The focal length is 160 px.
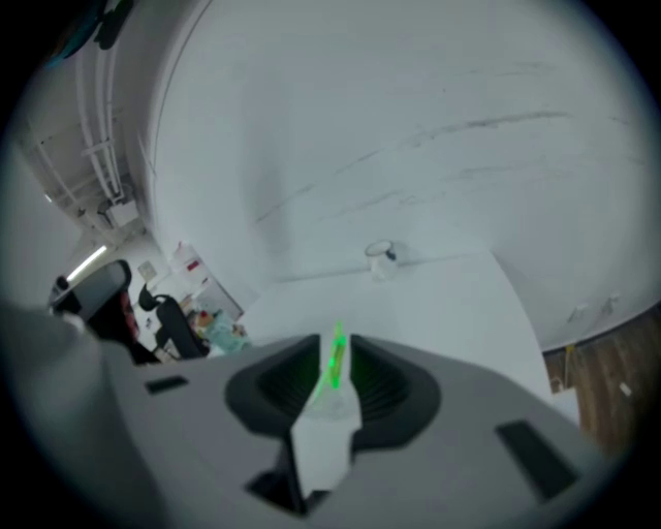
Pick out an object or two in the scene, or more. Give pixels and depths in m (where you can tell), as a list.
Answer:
- cup [381,265]: 0.390 m
- star stick [334,365]

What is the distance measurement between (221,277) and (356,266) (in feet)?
4.375

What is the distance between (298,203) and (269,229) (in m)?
0.209

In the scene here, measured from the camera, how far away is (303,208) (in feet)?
1.570

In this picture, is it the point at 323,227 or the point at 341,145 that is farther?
the point at 323,227

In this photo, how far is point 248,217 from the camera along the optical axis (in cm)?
61.5

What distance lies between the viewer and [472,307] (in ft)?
0.771

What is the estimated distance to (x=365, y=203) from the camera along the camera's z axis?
0.392 m

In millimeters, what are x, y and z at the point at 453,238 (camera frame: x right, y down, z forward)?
(304, -58, 337)

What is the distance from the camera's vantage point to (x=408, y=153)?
0.283 metres

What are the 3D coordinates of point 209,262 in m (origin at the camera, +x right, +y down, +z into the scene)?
(-1.159, 0.017, 1.221)

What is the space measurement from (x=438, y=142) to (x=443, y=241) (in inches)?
9.30

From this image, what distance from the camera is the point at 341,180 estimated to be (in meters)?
0.382

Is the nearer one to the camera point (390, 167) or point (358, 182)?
point (390, 167)

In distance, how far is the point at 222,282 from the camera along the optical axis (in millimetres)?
1321

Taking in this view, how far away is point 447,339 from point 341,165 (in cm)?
44.2

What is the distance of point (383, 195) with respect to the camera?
1.185 feet

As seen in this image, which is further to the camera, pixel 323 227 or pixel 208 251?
pixel 208 251
